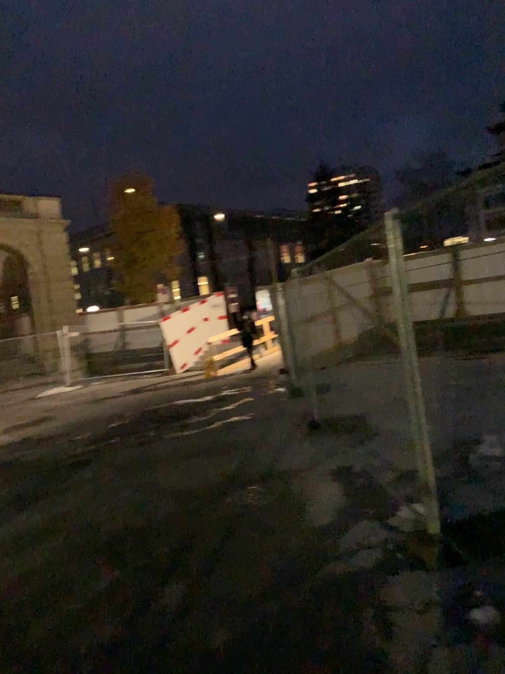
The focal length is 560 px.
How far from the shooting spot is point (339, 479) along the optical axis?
15.5 feet

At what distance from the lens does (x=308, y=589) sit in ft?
9.84

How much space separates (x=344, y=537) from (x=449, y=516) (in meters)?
0.77

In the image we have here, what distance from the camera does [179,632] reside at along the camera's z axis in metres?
2.79

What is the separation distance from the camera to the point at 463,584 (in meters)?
2.83

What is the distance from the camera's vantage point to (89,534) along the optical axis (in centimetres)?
433

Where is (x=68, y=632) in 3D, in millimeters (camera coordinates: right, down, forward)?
(-966, 1595, 2955)

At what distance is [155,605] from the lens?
308cm

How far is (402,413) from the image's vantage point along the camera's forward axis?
372 centimetres

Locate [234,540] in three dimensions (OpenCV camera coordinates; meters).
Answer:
(-0.12, 1.45, 3.87)

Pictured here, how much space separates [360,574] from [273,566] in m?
0.54

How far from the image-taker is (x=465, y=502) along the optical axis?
2.81m

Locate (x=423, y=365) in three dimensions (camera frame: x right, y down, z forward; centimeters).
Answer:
(96, 20, 312)

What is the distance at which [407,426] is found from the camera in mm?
3486
